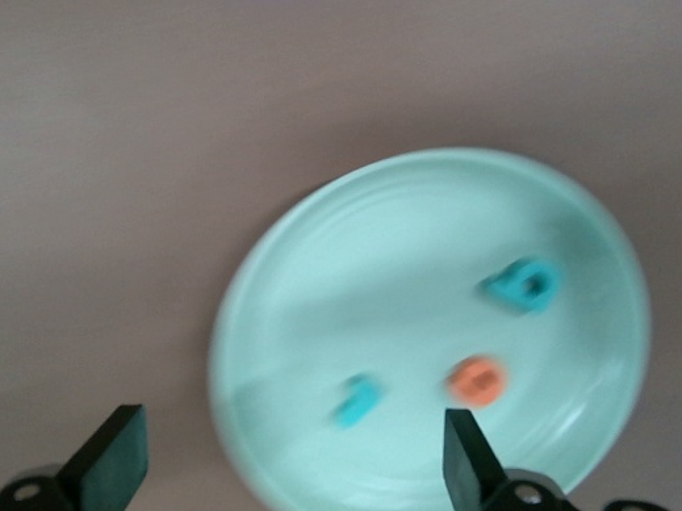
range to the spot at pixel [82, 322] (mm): 235
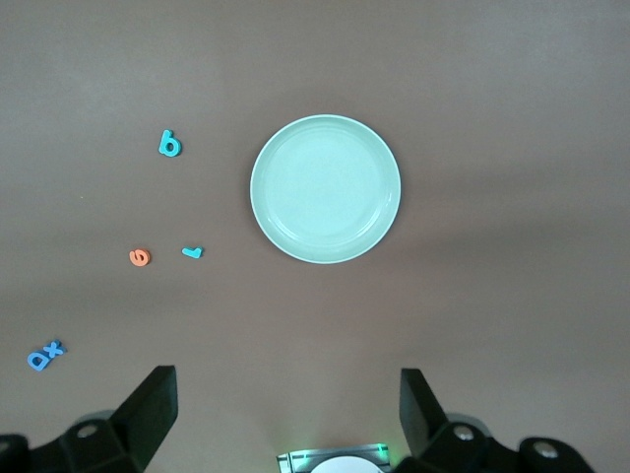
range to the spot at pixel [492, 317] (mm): 588
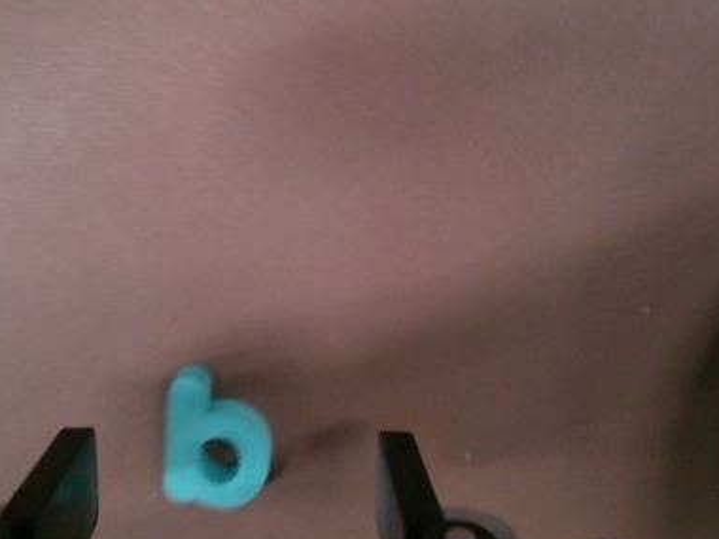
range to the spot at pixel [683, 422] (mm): 176
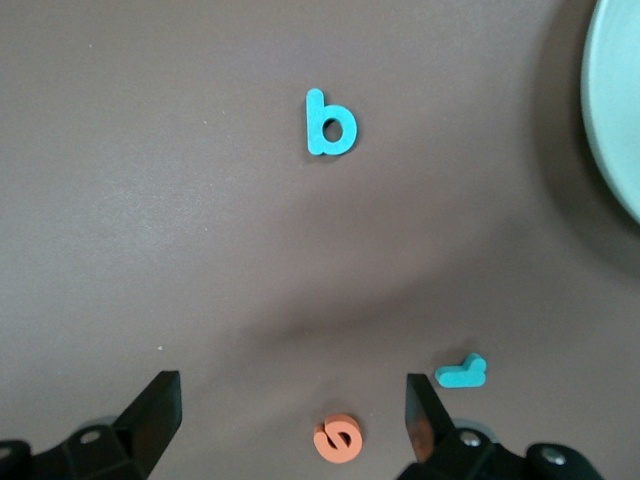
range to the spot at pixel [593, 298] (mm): 211
